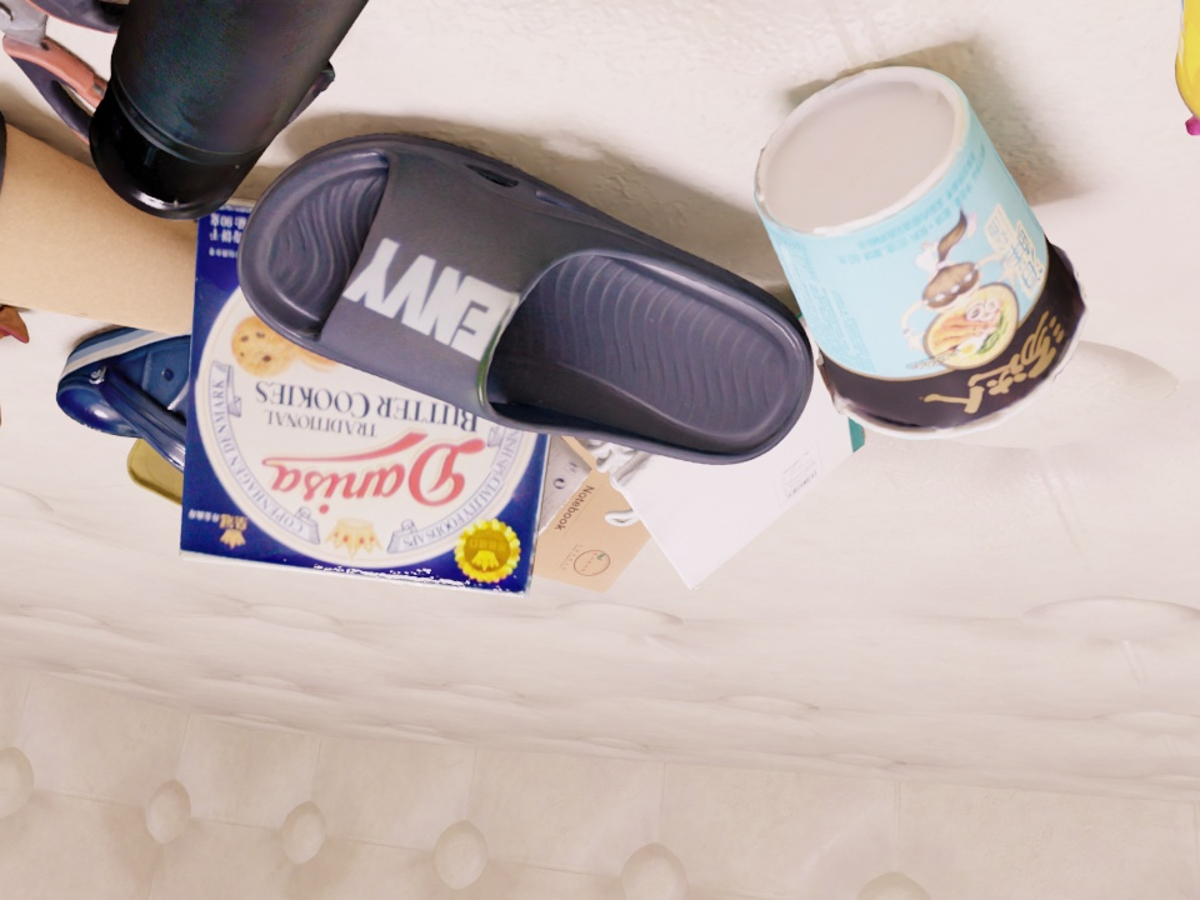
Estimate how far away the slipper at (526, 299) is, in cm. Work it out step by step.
Edge pixels: (257, 205), (802, 412)
True size across the line of sight: about 25.2 cm
Apparent size = sqrt((802 - 257)^2 + (412 - 205)^2) = 583 px
Focal length: about 1150 px
Depth = focal length * true size / apparent size = 1150 * 25.2 / 583 = 49.7 cm
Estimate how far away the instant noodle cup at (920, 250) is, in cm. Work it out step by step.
Edge pixels: (829, 84), (995, 419)
True size across the line of sight: about 14.7 cm
Apparent size = sqrt((995 - 829)^2 + (419 - 84)^2) = 374 px
Depth = focal length * true size / apparent size = 1150 * 14.7 / 374 = 45.2 cm
